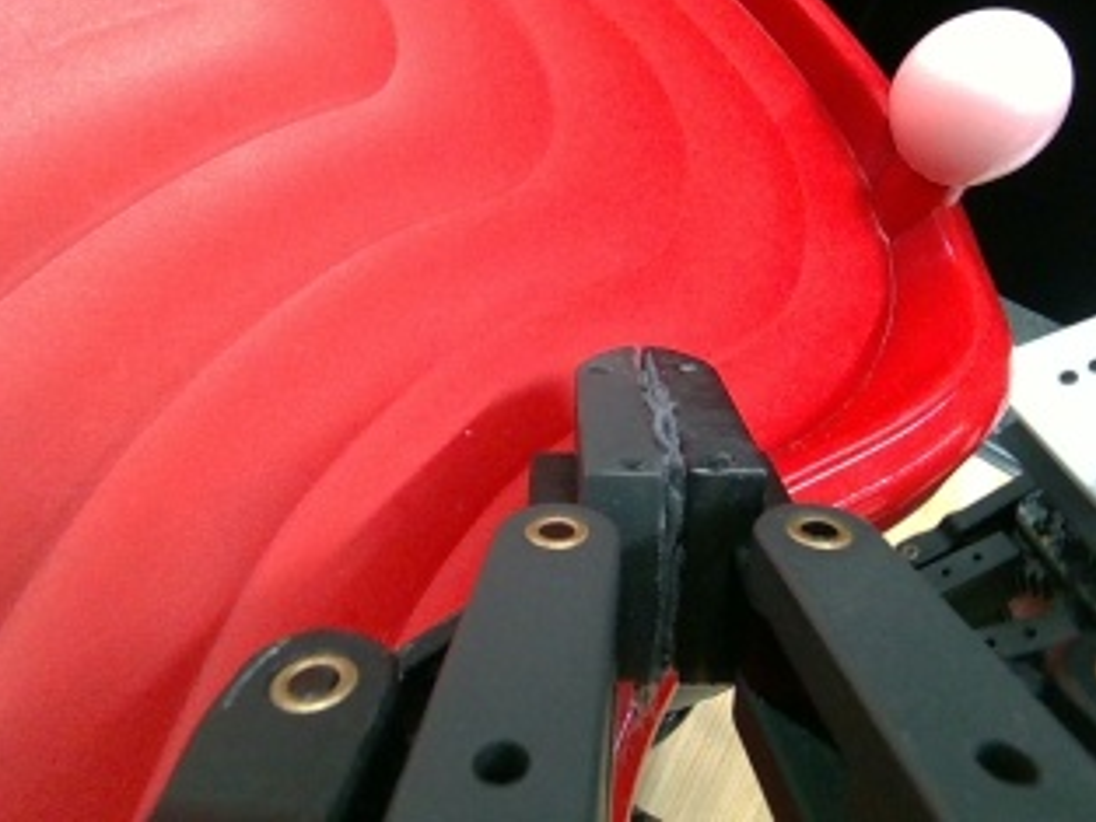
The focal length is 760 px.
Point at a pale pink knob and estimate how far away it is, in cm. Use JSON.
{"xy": [982, 78], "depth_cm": 13.6}
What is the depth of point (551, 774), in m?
0.048
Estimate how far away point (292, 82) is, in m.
0.107
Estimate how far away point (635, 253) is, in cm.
12.9
